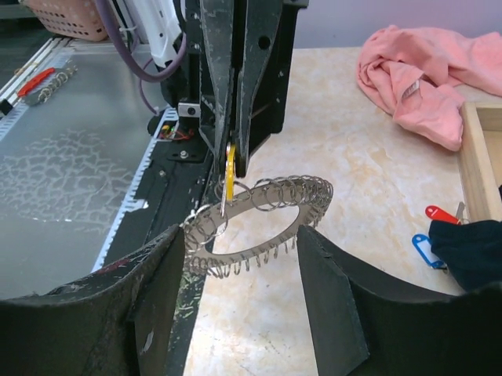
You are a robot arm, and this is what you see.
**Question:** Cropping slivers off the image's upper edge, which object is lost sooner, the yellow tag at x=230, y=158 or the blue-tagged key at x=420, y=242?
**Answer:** The yellow tag

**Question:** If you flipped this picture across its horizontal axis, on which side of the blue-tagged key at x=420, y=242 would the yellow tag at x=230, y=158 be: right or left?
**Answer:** Left

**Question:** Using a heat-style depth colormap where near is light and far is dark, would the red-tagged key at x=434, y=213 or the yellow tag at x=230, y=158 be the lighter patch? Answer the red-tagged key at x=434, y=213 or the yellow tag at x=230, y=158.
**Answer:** The yellow tag

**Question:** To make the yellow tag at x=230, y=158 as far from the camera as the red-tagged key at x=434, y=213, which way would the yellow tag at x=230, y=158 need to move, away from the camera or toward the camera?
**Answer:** Away from the camera

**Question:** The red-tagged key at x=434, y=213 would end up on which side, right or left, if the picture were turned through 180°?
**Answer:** Left

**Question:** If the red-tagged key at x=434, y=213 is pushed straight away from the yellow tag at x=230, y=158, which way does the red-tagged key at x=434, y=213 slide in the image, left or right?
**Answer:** Right

